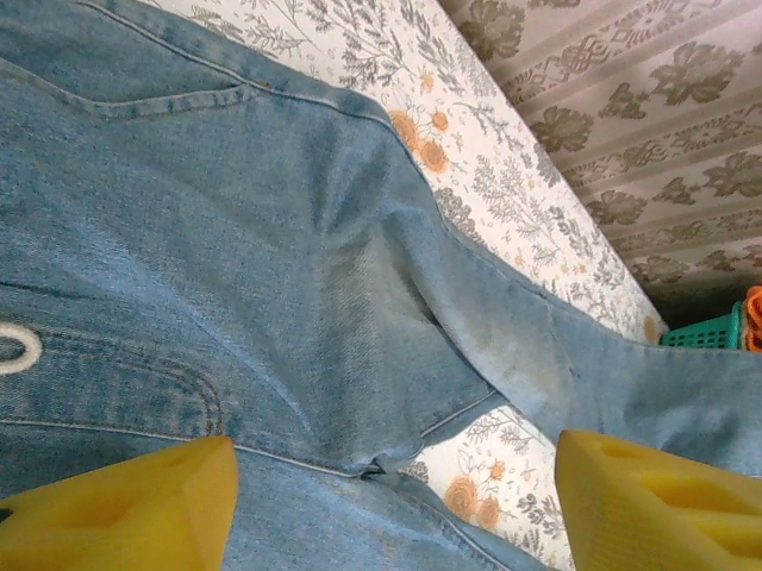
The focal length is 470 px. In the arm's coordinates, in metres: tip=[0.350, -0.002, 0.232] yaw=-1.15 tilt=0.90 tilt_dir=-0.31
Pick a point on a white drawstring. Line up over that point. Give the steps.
White drawstring: pixel (14, 332)
Spot straight below the gripper: (156, 403)
Gap right in the picture ≈ -0.063 m
Gap up in the picture ≈ 0.036 m
Picture right, in the arm's axes = (cos(yaw), sin(yaw)) = (cos(-1.15), sin(-1.15)) = (0.408, -0.913)
Picture up, in the arm's axes = (-sin(yaw), cos(yaw)) = (0.913, 0.408)
Move = gap right × picture right + gap up × picture up = -0.063 × (0.408, -0.913) + 0.036 × (0.913, 0.408) = (0.007, 0.072) m
Goal = tip + move = (0.350, -0.002) + (0.007, 0.072) = (0.357, 0.070) m
Distance to move = √(0.007² + 0.072²) = 0.072 m
Lined up to begin with (within 0.02 m)? 0.072 ≥ 0.02, so no
